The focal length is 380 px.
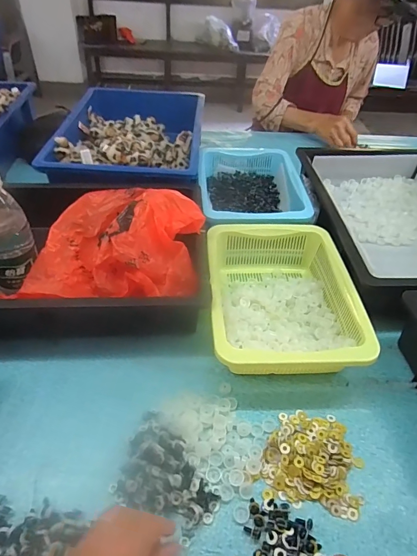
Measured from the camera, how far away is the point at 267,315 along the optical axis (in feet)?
1.891

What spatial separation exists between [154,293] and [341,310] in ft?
0.908

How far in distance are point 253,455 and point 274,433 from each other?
0.135 feet

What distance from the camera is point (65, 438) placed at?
1.465 ft

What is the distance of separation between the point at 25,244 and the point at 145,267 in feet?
0.537

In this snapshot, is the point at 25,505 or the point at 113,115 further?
the point at 113,115

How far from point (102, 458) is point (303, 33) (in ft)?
4.328

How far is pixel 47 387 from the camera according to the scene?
1.622 feet

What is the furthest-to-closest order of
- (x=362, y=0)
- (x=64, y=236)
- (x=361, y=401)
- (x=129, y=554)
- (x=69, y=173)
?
1. (x=362, y=0)
2. (x=69, y=173)
3. (x=64, y=236)
4. (x=361, y=401)
5. (x=129, y=554)

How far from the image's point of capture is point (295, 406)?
492 millimetres

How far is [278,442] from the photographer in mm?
443

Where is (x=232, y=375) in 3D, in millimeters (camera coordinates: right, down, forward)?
(33, 134, 520)

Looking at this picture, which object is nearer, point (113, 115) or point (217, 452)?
point (217, 452)

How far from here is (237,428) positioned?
458mm

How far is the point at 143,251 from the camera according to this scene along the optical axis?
56.5 centimetres

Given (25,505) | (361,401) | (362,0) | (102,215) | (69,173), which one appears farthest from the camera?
(362,0)

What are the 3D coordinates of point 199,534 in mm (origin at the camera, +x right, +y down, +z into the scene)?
(-9, 256, 379)

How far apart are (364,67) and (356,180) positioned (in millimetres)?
720

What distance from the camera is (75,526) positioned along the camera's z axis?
373 mm

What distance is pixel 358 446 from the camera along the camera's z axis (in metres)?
0.458

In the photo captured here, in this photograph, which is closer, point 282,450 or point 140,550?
point 140,550

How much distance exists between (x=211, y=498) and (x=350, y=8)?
127.8cm

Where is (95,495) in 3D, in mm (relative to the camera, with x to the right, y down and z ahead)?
(-119, 229, 400)
